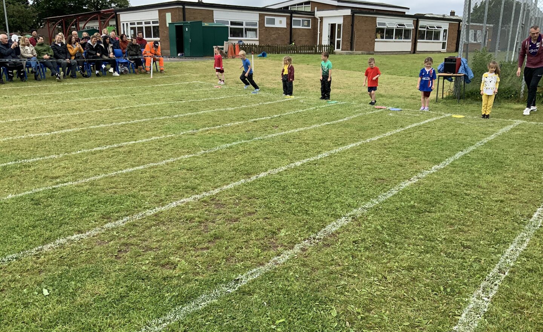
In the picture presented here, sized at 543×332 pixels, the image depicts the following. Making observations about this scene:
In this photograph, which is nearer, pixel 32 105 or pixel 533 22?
pixel 32 105

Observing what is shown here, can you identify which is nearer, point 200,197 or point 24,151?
point 200,197

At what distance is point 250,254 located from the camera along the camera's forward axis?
3822 mm

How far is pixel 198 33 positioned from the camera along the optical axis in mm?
27625

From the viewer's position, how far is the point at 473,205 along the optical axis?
4.89 metres

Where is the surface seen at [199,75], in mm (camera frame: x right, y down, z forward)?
(-3559, -4470, 19750)

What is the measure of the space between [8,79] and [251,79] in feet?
32.2

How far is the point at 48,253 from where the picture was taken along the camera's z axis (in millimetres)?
3775

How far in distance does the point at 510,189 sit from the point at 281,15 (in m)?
33.8

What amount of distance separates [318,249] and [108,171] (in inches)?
149

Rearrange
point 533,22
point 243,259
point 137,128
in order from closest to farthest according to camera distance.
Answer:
point 243,259
point 137,128
point 533,22

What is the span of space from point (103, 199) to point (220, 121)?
17.0 feet

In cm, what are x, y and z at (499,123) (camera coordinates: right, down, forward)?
(549, -103, 967)

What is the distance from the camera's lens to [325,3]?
4028 centimetres

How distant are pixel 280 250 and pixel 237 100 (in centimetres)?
986

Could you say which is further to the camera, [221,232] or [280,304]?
[221,232]

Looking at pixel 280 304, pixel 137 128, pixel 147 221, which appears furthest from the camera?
pixel 137 128

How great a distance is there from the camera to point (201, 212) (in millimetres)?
4727

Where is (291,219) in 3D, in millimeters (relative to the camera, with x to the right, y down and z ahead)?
(224, 607, 4527)

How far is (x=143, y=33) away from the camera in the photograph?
34.7 meters

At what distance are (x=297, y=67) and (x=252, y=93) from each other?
33.9 feet

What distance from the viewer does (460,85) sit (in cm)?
1314

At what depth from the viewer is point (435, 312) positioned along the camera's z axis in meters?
3.02
